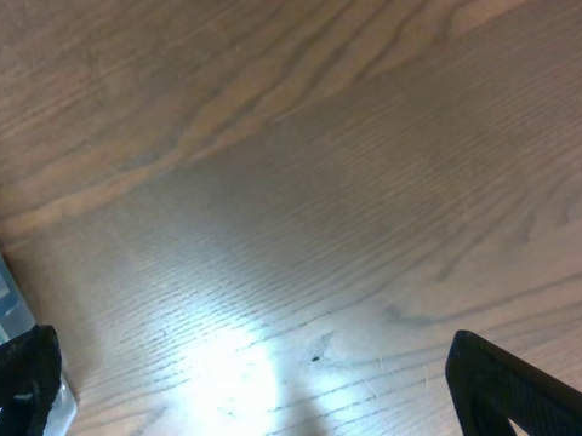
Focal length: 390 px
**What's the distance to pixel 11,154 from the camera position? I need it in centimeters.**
It's 28.1 cm away.

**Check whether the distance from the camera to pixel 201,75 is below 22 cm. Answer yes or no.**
No

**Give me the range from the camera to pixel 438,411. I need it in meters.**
Roughly 0.377 m.

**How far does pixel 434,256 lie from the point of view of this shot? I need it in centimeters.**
Roughly 34.4 cm.

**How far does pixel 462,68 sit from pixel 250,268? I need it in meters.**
Estimated: 0.228 m.

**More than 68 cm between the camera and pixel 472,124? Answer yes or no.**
No

